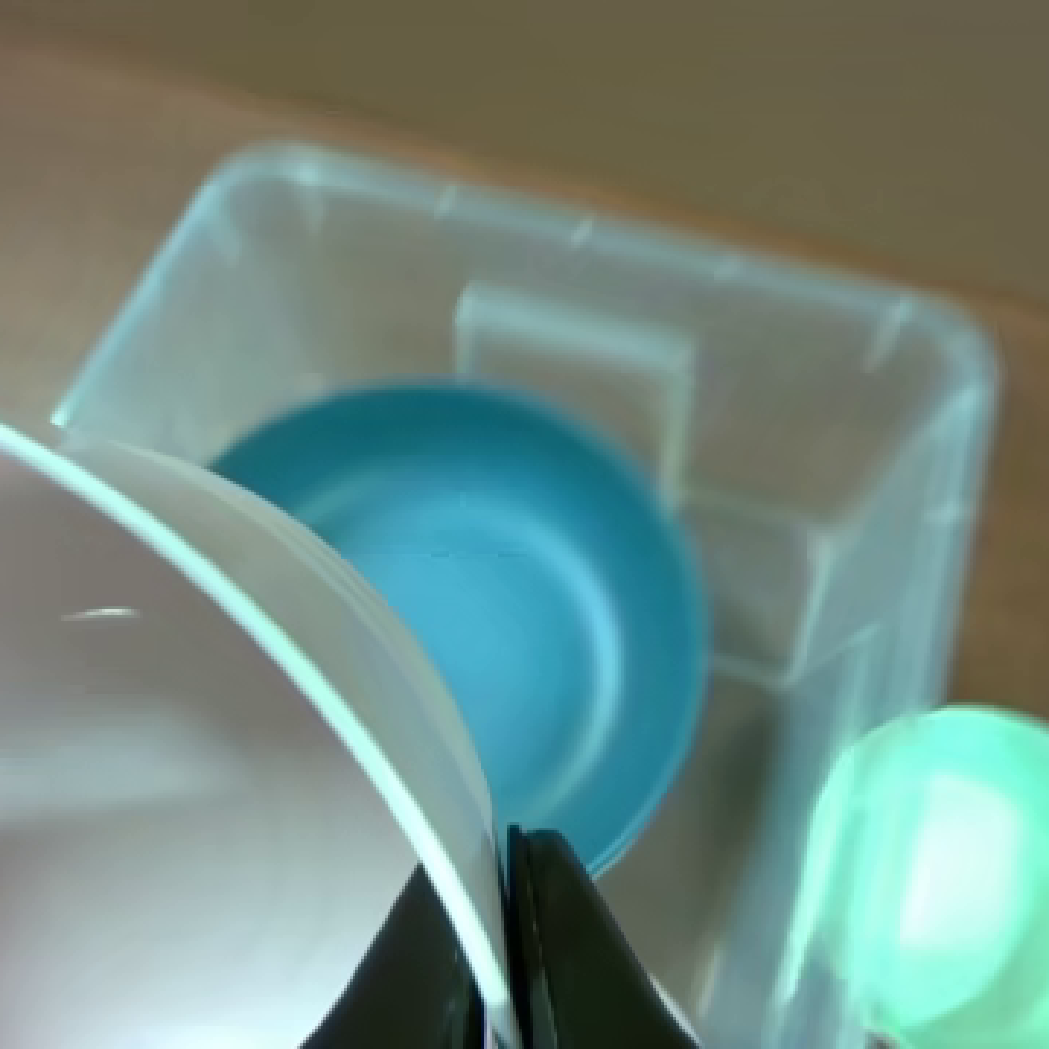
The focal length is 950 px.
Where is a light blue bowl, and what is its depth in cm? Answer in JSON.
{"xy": [499, 523], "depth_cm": 37.7}
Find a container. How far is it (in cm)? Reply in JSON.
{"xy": [782, 380], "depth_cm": 34.1}
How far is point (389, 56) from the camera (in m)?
0.49
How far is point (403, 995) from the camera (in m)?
0.06
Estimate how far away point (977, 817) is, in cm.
35.5
